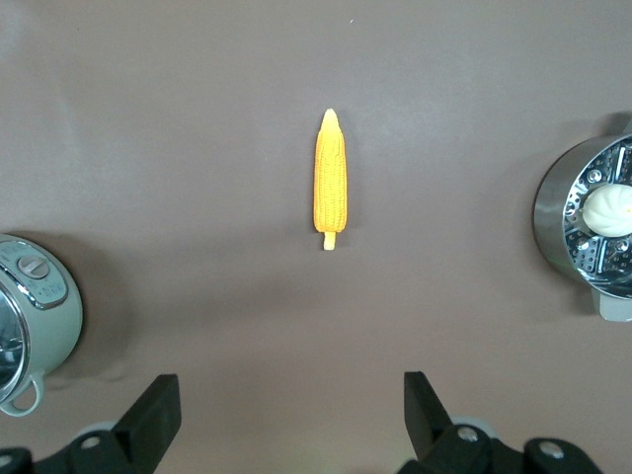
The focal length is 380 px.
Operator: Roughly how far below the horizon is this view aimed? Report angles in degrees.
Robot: 80°
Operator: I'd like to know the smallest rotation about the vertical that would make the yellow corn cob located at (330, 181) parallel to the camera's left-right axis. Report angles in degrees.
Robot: 90°
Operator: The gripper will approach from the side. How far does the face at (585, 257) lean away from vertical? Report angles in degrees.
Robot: 89°
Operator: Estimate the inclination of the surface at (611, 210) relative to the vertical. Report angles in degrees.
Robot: 65°
